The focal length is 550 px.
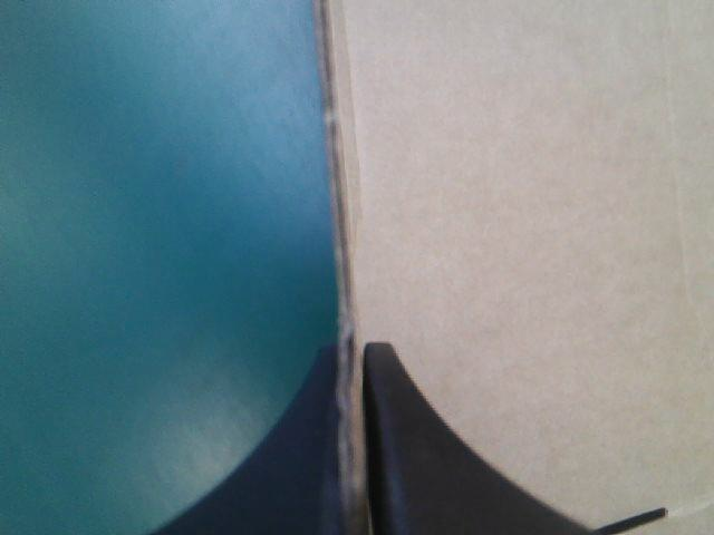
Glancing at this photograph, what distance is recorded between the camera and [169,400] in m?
0.24

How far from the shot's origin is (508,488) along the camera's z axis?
0.07 m

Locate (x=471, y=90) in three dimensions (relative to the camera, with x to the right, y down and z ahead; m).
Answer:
(0.049, -0.061, 0.227)

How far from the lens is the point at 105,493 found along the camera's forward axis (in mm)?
239

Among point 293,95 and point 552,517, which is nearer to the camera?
point 552,517

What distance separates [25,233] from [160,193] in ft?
0.20

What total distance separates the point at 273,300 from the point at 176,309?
0.04m

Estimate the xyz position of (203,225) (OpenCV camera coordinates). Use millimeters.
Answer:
(-64, -6, 237)

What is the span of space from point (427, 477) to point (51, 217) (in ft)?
0.72

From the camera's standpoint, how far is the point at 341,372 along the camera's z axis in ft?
0.34

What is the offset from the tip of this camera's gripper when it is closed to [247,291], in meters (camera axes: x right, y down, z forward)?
(-0.047, -0.009, 0.117)

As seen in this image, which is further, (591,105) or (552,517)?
(591,105)

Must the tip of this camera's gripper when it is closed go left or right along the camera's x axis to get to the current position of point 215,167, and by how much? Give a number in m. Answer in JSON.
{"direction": "left", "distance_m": 0.060}

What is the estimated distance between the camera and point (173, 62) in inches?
9.24

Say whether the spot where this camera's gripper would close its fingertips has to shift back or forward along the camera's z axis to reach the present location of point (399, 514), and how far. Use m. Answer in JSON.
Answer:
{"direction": "back", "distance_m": 0.059}

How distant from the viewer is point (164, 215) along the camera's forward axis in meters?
0.24

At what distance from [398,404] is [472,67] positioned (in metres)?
0.17

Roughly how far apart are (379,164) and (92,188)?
0.12 m

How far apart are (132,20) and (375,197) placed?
0.13 m

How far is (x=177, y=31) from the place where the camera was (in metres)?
0.23

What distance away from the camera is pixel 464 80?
0.23m

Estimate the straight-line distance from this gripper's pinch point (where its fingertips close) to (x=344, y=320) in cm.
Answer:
11.7

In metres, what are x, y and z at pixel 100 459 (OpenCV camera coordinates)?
(-0.108, 0.095, 0.239)

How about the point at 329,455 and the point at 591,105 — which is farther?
the point at 591,105

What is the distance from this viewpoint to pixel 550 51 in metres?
0.23
